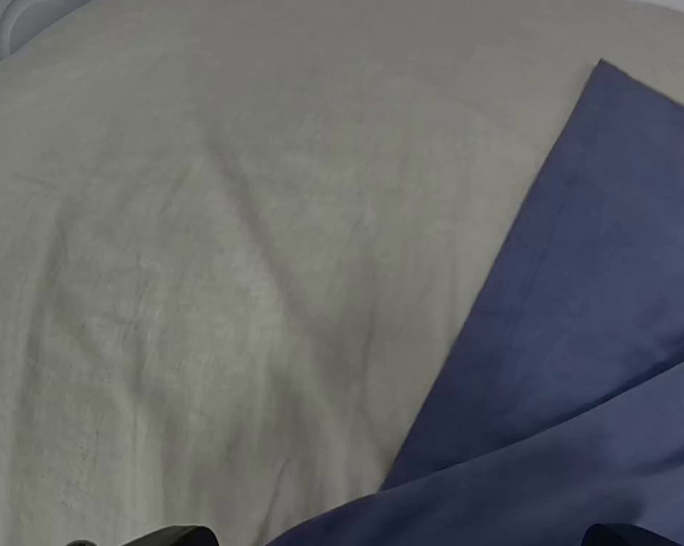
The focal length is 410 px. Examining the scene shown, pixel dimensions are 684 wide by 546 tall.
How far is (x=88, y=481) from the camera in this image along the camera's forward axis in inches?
5.24

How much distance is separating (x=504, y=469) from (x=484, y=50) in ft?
1.129

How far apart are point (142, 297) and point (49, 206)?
0.425 feet

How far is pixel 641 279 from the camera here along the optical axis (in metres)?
0.171

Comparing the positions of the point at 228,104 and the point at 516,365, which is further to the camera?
the point at 228,104

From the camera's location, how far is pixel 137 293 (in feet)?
0.607

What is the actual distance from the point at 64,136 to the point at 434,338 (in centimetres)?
33.3

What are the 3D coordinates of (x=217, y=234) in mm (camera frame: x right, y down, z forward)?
(-63, -20, 202)

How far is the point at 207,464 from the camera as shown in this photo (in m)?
0.136

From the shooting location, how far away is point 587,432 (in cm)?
12.2

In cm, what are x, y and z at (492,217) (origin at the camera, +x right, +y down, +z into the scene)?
(7.5, -3.0, 19.8)

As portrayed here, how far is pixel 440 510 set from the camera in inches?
4.53

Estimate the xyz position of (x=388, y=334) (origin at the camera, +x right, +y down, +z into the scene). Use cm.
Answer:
(1.9, 2.5, 16.3)

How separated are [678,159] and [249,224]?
0.985 ft

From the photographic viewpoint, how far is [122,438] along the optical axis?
0.470 feet

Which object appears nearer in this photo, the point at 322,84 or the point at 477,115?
the point at 477,115

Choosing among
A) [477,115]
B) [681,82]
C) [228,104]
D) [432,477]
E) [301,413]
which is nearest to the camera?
[432,477]

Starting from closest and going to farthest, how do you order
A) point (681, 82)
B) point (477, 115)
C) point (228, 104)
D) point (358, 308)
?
1. point (358, 308)
2. point (477, 115)
3. point (228, 104)
4. point (681, 82)

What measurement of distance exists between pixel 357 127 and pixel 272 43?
0.169 meters

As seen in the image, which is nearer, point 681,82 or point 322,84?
point 322,84

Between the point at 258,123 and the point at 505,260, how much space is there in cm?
17.7

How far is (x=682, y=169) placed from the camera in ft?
0.735

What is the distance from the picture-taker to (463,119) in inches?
9.89
